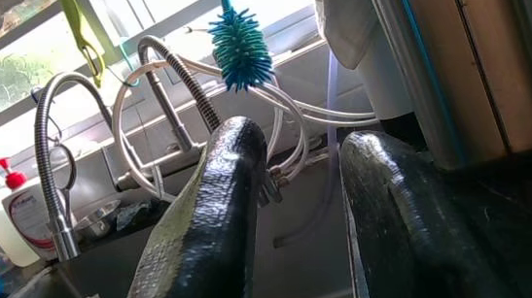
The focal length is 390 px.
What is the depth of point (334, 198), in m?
0.489
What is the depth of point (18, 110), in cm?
70.9
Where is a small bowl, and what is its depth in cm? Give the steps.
Position in the image: (94, 227)
Opposite edges: (93, 210), (108, 233)
Size in pixels = √((108 - 93)² + (233 - 210)²) = 27 px
True size ≈ 3.9 cm
Depth = focal length × true size / size in pixels = 390 × 3.9 / 27 = 56.3 cm
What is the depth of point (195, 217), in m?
0.061
